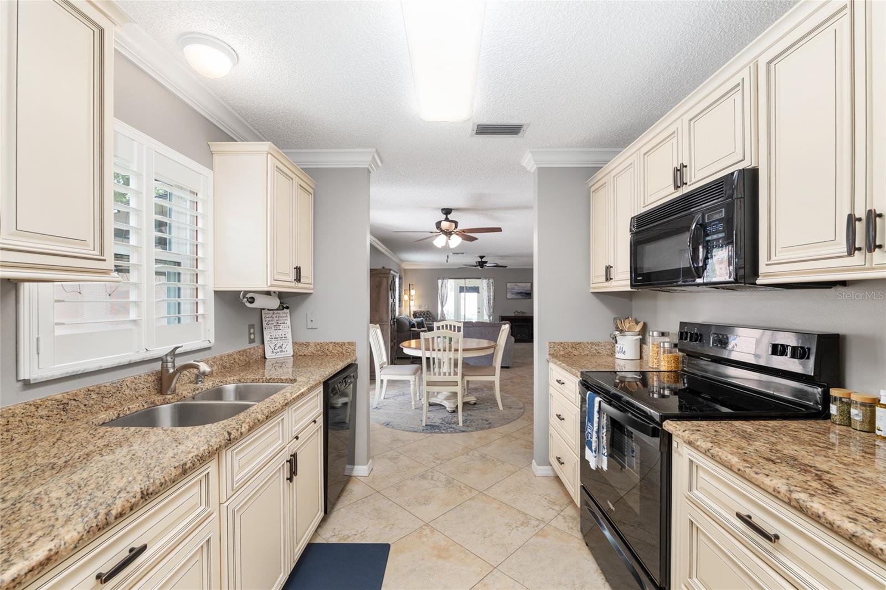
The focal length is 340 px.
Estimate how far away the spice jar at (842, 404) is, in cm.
116.9
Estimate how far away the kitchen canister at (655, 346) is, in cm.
216.5
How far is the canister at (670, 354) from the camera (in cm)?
207.5
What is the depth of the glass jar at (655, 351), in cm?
216.5
